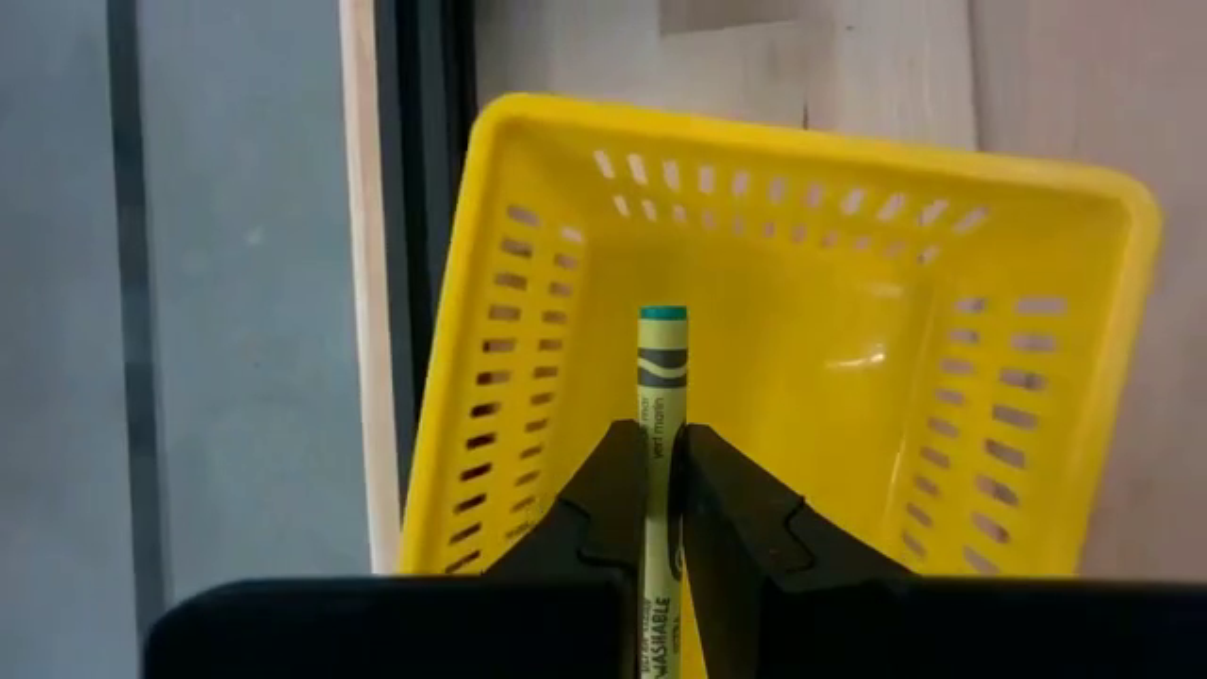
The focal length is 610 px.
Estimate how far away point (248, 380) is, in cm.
115.4
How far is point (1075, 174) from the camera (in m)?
0.092
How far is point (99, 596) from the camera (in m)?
1.254
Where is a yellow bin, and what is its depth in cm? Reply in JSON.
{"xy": [908, 281], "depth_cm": 14.6}
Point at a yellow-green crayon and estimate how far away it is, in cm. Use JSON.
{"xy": [664, 319], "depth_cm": 10.0}
